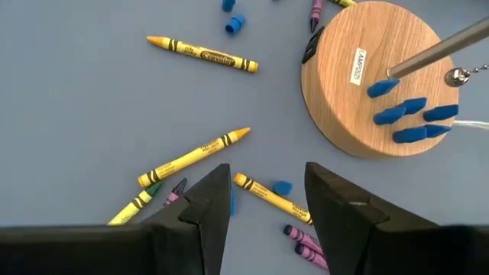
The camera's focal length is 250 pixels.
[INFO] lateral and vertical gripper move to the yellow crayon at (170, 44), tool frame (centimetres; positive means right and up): -6.9, +5.4
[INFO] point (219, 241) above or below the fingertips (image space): below
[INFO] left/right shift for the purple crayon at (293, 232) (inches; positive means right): +1.1
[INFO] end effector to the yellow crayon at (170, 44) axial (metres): 0.119
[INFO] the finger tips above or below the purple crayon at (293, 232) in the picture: above
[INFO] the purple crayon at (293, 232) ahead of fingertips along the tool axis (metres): 0.061
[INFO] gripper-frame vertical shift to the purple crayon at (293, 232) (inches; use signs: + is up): -3.3
